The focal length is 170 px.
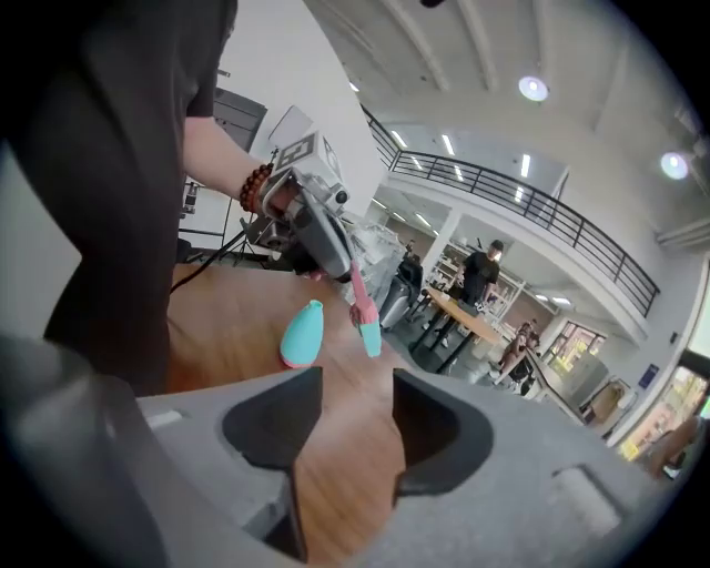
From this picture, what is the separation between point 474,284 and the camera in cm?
209.0

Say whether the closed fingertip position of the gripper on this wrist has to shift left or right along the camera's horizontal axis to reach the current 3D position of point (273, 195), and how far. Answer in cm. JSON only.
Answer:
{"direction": "left", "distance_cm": 8.6}

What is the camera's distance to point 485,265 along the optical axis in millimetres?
2005

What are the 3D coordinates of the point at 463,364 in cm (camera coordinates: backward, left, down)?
(-209.6, -157.3, 117.3)

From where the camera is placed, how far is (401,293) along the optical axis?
1646mm

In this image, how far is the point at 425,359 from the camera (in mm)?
1808

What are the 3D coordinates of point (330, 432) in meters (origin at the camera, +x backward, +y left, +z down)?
(-0.237, 0.047, 0.259)

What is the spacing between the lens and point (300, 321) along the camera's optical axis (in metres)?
0.310

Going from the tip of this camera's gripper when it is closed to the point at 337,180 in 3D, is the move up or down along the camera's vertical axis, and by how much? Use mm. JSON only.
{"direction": "up", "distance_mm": 193}

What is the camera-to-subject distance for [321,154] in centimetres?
15.9

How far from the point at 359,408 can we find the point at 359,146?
2777mm

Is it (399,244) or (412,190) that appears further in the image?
(412,190)

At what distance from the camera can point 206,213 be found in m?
1.248

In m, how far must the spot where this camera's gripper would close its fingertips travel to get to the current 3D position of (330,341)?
0.357

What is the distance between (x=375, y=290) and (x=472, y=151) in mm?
6350

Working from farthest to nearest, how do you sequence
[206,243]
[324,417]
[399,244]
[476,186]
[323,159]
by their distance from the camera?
[476,186], [206,243], [399,244], [324,417], [323,159]

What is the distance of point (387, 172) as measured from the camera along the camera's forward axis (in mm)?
4227

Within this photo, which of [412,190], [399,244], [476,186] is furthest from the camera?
[412,190]

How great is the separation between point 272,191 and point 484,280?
2.671 m

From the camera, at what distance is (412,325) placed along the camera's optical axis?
2.430m

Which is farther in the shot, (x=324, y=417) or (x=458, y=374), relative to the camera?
(x=458, y=374)

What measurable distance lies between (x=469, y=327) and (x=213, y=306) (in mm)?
1683

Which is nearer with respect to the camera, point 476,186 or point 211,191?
point 211,191

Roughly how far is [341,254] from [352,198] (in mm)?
2628

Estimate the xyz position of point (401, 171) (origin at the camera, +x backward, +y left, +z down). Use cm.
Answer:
(-437.8, -133.3, -341.4)

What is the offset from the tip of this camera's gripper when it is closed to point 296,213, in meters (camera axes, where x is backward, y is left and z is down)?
(-0.052, 0.054, -0.126)

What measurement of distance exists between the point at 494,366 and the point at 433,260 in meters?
2.544
